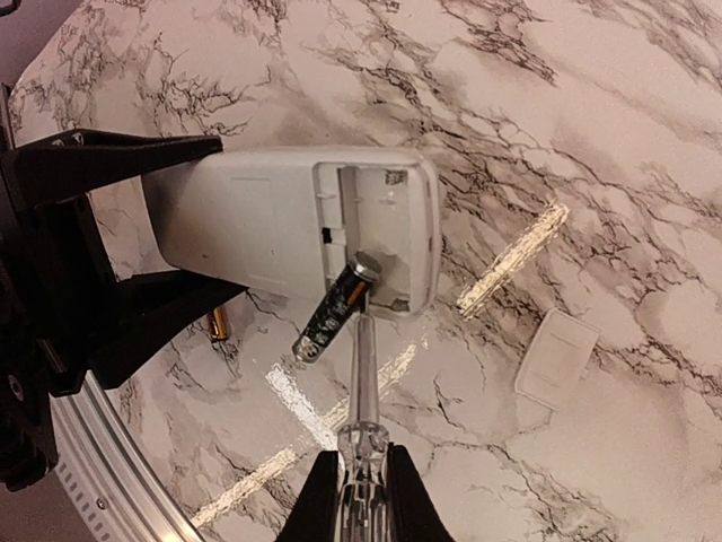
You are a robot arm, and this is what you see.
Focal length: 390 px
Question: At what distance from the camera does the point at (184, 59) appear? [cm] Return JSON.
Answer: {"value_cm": 27.7}

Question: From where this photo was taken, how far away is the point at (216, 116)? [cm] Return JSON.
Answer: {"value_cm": 25.7}

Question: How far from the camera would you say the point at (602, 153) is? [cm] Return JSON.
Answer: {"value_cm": 19.2}

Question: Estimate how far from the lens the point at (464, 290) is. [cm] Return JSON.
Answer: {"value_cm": 20.3}

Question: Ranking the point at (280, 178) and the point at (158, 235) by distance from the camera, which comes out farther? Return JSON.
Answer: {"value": "point at (158, 235)"}

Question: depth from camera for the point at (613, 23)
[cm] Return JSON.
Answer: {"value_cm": 19.7}

